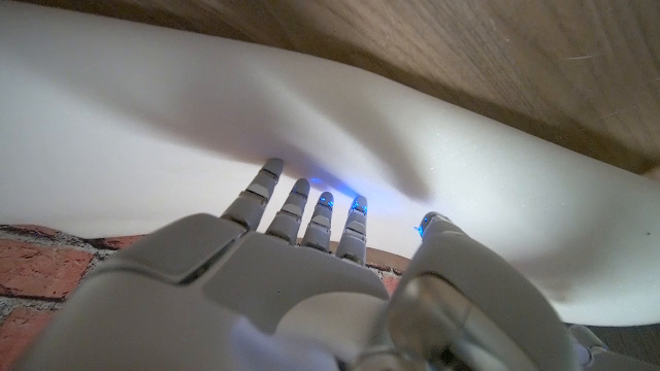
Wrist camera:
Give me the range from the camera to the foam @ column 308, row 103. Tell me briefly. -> About 14.0 cm from the camera.
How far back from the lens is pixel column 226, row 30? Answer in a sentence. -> The depth is 12.5 cm.
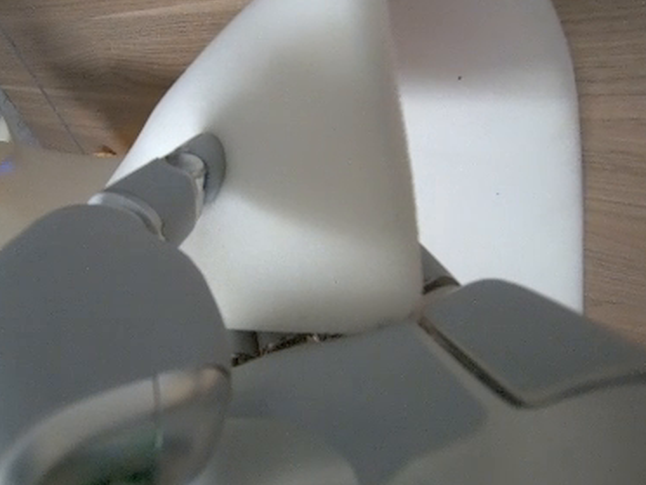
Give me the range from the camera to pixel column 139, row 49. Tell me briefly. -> About 46.4 cm from the camera.
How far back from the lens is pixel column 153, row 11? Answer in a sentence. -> The depth is 41.1 cm.
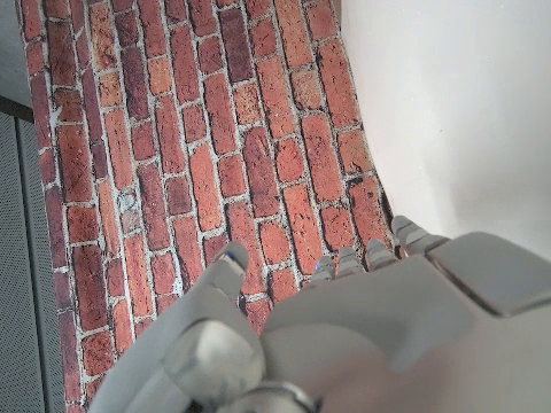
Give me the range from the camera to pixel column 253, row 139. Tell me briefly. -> About 59.4 cm from the camera.
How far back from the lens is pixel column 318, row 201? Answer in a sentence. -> The depth is 54.1 cm.
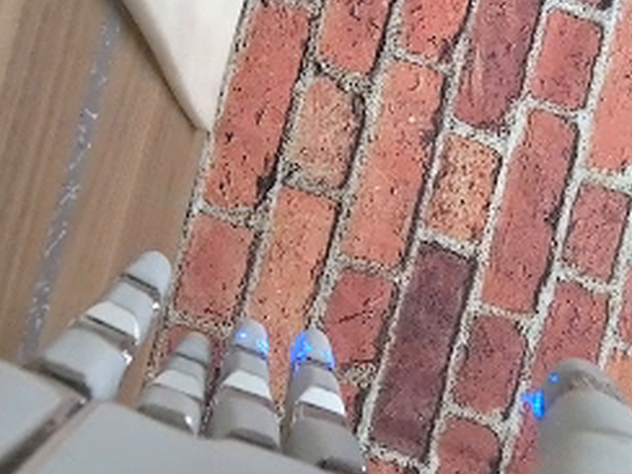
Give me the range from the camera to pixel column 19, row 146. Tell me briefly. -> About 21.4 cm from the camera.
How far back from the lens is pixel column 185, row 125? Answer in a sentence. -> The depth is 44.4 cm.
